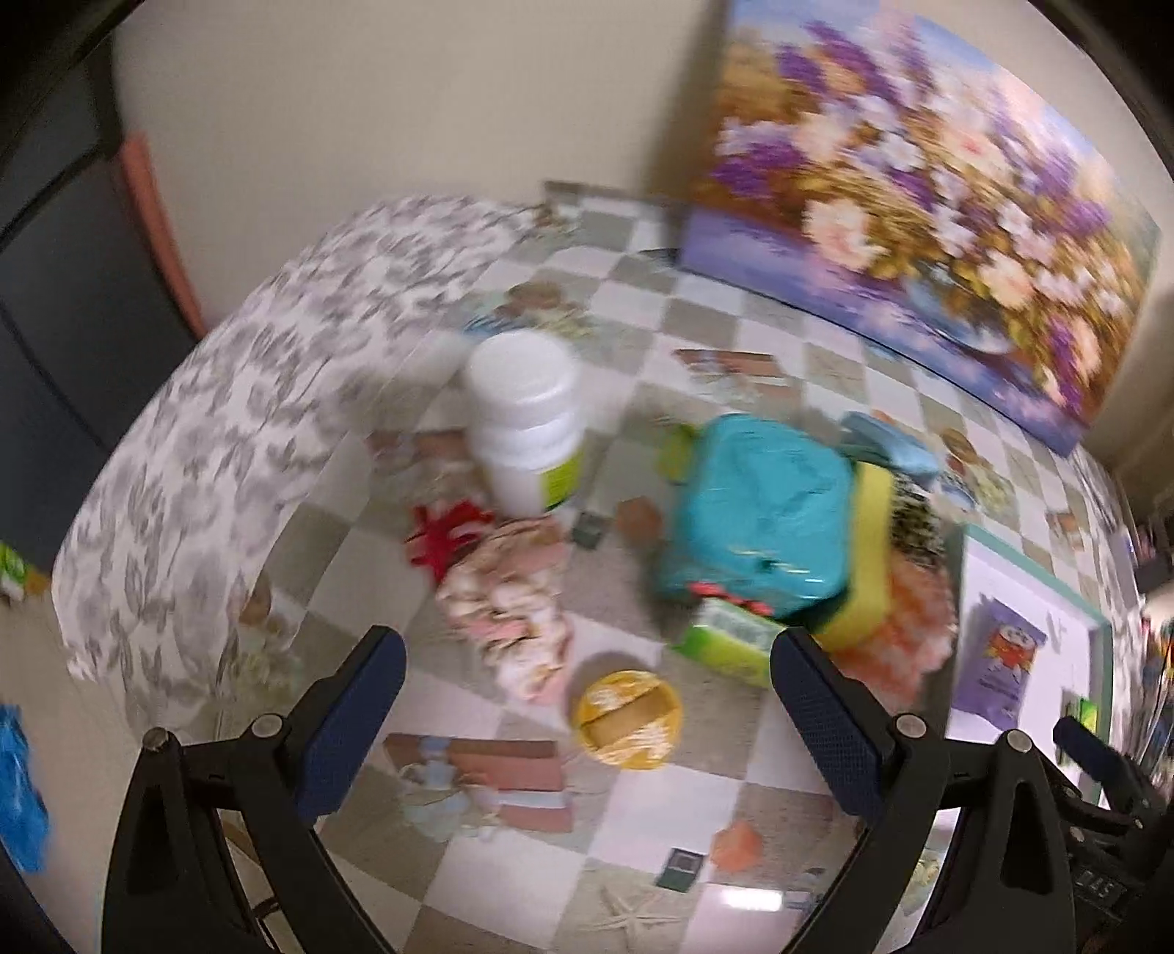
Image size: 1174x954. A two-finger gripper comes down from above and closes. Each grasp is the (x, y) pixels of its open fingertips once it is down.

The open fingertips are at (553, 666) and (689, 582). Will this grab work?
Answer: No

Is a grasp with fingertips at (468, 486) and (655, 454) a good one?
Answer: No

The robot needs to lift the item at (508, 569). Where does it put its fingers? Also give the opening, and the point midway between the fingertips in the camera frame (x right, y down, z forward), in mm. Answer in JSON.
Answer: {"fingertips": [[434, 443], [614, 427]], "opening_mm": 86, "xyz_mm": [-29, -33, 208]}

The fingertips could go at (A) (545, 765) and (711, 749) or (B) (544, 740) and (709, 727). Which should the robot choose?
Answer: B

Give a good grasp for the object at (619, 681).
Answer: [[610, 655], [646, 788]]

